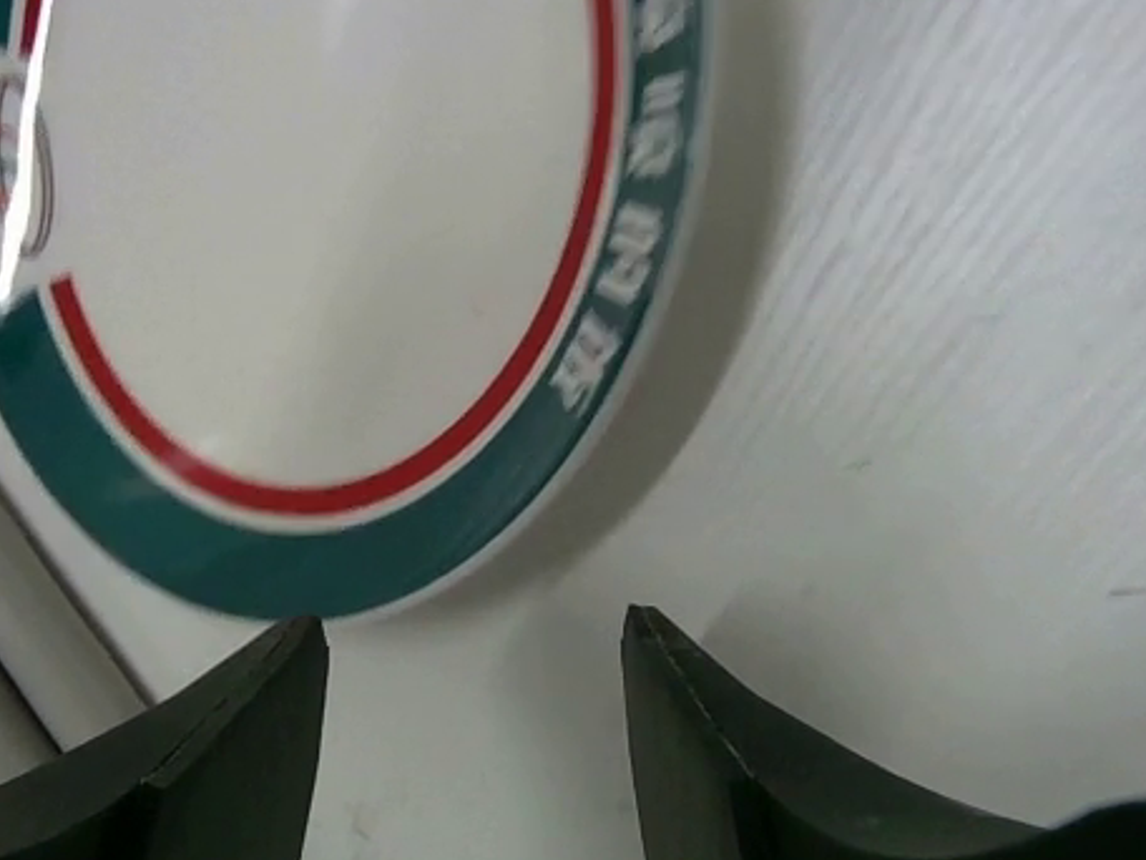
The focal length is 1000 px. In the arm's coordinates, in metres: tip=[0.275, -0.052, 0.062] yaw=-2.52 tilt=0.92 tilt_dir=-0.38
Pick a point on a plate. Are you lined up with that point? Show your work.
Plate: at (315, 182)
Where the gripper would land if it went straight down: (599, 584)
Offset right in the image ≈ -0.061 m
Offset up in the image ≈ 0.076 m
Image right, in the arm's axes = (cos(yaw), sin(yaw)) = (cos(-2.52), sin(-2.52)) = (-0.813, -0.582)
Image up, in the arm's axes = (-sin(yaw), cos(yaw)) = (0.582, -0.813)
Move = offset right × image right + offset up × image up = -0.061 × (-0.813, -0.582) + 0.076 × (0.582, -0.813) = (0.094, -0.026) m
Target = tip + move = (0.275, -0.052) + (0.094, -0.026) = (0.369, -0.078) m
Distance to move = √(0.094² + (-0.026)²) = 0.098 m
Lined up (within 0.02 m)? 0.098 ≥ 0.02, so no
